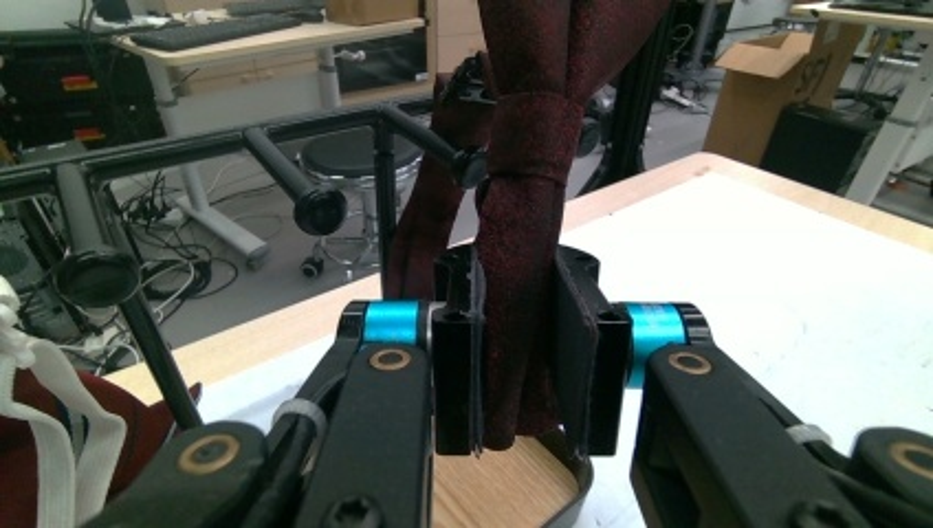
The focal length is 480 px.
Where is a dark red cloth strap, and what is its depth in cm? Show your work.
Position in the image: (535, 122)
Endpoints: (529, 174), (541, 93)
Apparent span = sqrt((541 - 529)^2 + (174 - 93)^2) = 82 px
True span ≈ 1.2 cm
Depth = focal length * true span / apparent span = 480 * 1.2 / 82 = 7.0 cm
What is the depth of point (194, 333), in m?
1.253
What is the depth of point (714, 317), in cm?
36.4
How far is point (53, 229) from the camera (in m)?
1.192
